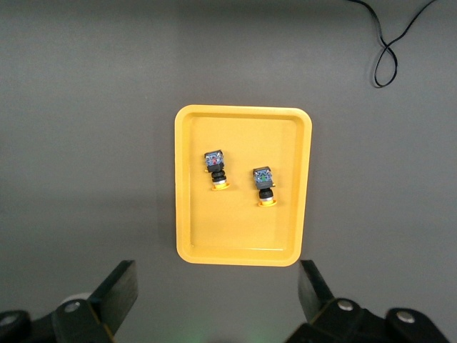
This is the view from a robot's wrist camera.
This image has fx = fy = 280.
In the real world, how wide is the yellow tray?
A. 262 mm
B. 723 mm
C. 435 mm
A
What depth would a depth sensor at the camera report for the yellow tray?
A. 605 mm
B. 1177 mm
A
